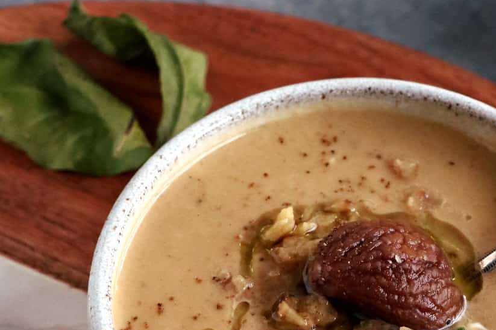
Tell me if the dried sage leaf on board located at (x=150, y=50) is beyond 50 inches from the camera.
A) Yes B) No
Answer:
B
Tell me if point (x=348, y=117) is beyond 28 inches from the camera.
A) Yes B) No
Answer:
B
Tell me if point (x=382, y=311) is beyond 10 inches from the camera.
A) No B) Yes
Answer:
B
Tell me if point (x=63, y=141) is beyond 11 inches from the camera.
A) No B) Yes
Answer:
B
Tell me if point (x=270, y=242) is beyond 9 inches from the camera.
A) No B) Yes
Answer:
B
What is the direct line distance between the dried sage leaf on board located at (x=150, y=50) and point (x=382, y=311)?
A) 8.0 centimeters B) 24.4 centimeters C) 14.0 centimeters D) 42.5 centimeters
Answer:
C
